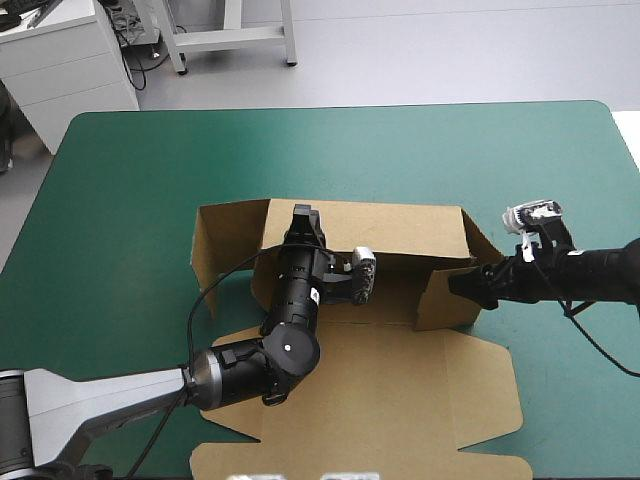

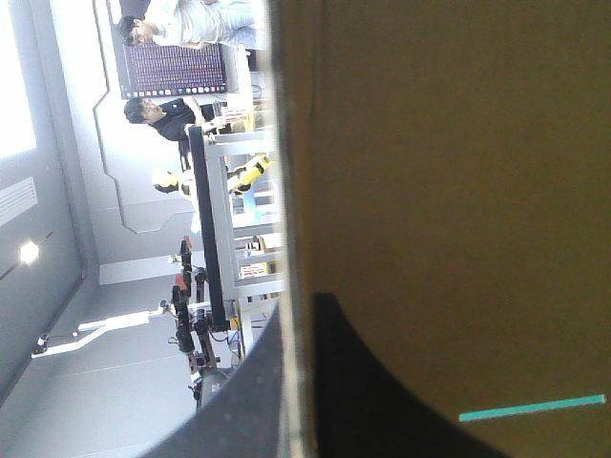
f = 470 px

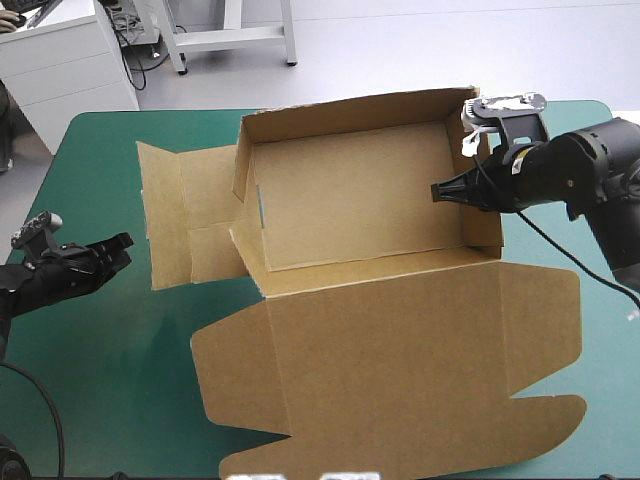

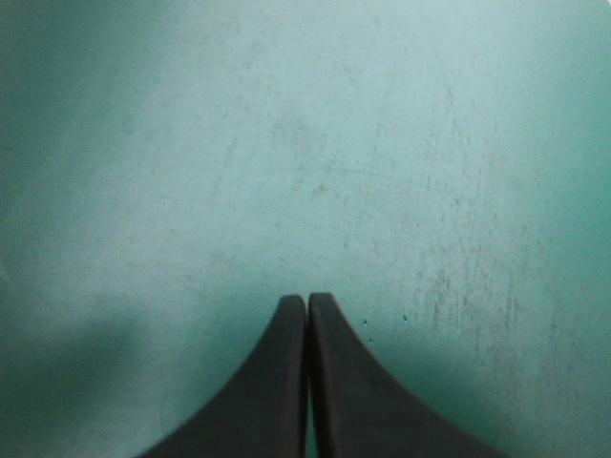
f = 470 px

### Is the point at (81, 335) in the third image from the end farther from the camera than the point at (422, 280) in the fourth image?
yes

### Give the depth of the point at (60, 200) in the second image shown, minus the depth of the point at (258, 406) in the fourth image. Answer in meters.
4.25

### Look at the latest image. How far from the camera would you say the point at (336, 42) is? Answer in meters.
0.31

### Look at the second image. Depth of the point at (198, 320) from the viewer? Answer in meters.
1.88

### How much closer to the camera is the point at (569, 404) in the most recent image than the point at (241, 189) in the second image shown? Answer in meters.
3.24

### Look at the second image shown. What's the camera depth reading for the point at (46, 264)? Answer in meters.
4.04

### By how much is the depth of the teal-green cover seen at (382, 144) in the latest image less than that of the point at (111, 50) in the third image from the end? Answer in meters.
3.93

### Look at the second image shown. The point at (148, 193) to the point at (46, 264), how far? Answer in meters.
1.09

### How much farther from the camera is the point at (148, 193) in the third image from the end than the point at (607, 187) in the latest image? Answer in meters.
4.17

